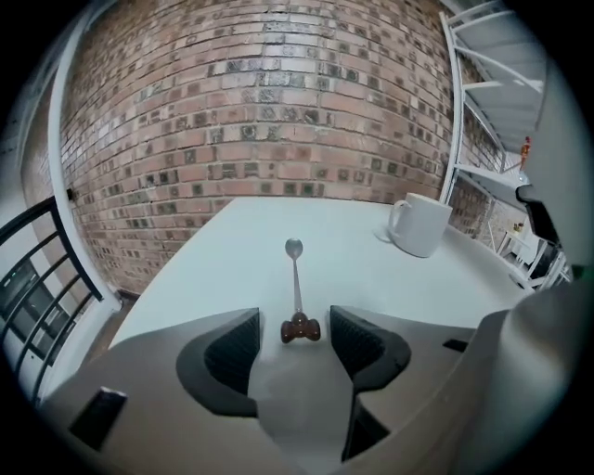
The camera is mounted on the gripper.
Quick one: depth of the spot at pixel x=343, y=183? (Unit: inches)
It's about 19.0 in away.
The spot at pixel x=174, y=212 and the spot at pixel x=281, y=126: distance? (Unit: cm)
52.7 cm
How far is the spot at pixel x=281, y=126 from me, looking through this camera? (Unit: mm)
Close to 375 mm.
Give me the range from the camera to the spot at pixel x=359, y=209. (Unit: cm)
Its depth is about 43.1 cm.
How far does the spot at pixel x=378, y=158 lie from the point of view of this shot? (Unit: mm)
442 mm, roughly.
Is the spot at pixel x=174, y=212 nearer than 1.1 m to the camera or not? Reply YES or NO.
YES
